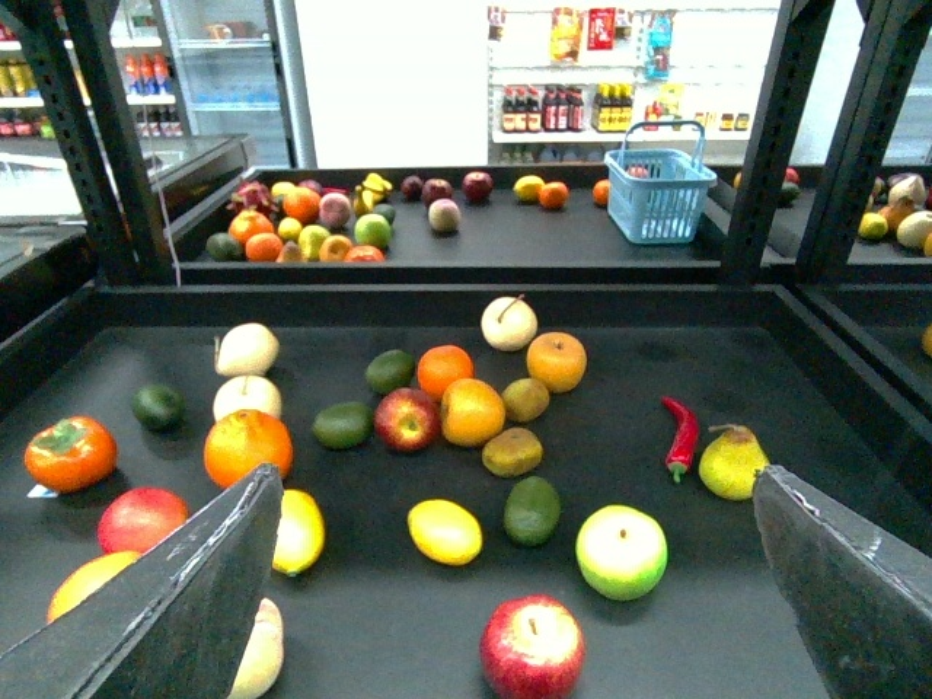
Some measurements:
The distance from the camera to the lemon is 56.3 cm.
The physical width of the dark avocado comes out to 5.6 cm.
As the crow flies, the shelf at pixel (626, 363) to the dark avocado at pixel (533, 508) is 37.8 cm.
To grasp the lemon, the gripper must open about 8.0 cm.
Checking the dark avocado against the shelf, the farther from the camera turns out to be the shelf.
